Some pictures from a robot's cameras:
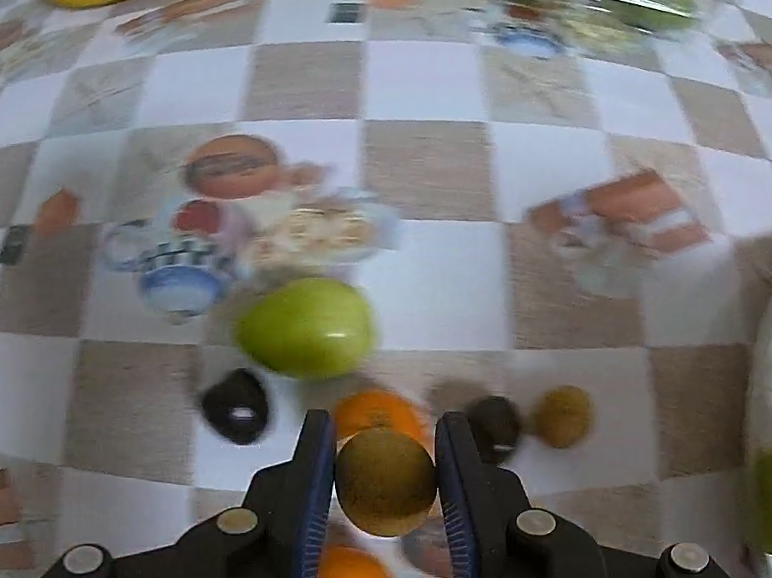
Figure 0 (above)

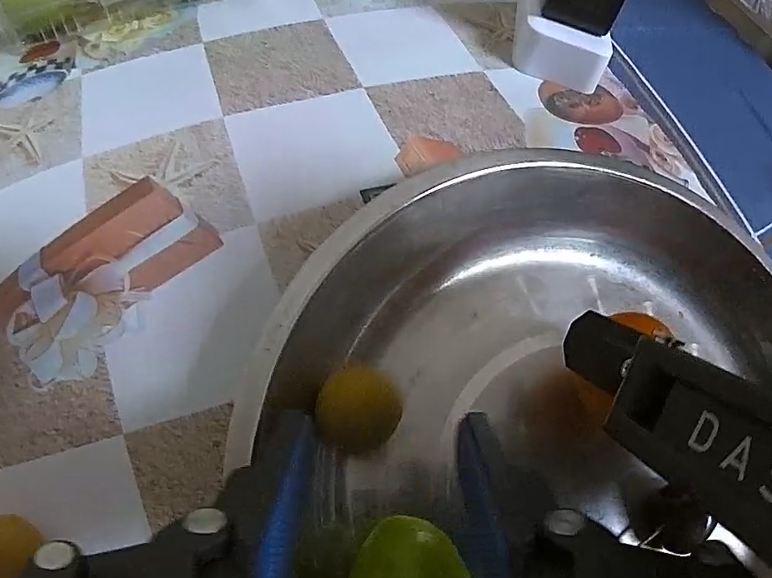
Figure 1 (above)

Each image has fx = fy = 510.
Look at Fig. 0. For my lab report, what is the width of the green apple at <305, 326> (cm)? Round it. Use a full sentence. The physical width of the green apple at <305, 326> comes out to 5 centimetres.
